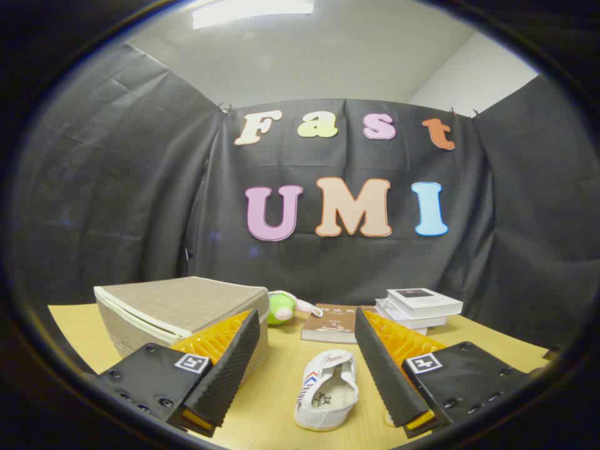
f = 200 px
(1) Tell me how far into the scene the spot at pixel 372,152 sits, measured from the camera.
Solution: Roughly 99 centimeters
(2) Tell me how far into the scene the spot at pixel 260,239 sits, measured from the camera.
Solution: Roughly 103 centimeters
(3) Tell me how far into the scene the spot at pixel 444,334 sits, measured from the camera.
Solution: Roughly 38 centimeters
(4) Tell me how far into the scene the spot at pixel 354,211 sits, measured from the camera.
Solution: Roughly 96 centimeters
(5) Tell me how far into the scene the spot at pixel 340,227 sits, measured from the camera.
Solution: Roughly 97 centimeters
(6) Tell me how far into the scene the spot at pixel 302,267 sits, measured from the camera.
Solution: Roughly 98 centimeters
